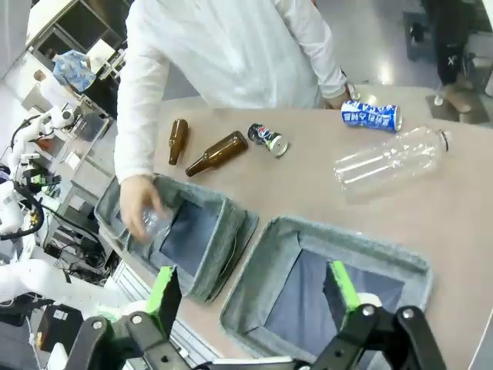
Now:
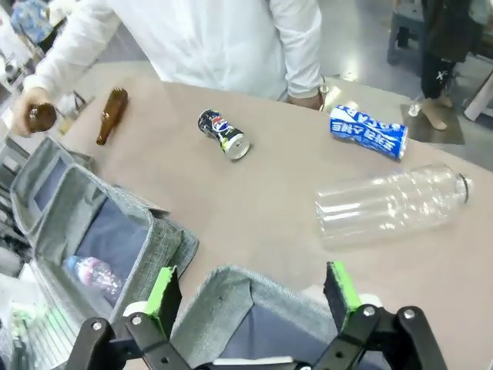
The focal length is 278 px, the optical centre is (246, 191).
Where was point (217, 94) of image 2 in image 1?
[259, 112]
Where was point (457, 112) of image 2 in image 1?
[479, 92]
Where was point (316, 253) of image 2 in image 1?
[342, 208]
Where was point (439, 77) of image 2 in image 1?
[450, 62]
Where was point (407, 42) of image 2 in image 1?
[423, 35]
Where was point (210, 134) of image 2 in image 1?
[258, 141]
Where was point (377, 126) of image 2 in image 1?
[375, 110]
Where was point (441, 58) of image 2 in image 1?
[446, 44]
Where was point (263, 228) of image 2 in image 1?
[303, 198]
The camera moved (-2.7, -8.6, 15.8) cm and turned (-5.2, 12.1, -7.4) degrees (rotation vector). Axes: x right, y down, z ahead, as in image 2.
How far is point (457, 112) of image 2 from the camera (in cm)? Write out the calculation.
Match in image 1: (479, 92)
Lens distortion: too large to triangulate
Depth ≈ 128.9 cm
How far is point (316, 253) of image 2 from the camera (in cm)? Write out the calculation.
Match in image 1: (342, 208)
Lens distortion: small
Without the rotation = (342, 208) rotated by (5.2, -12.1, 7.4) degrees = (279, 190)
Parallax in y = 190 - 253 = -63 px
Pixels from centre = 190 - 191 = -1 px
Depth = (focal length * move down - pixels from centre * move ahead) / parallax = (278 * (-8.6) - (-1) * 15.8) / (-63) = (-2390.8 - (-15.8)) / (-63) = -2375 / (-63) = 37.7 cm
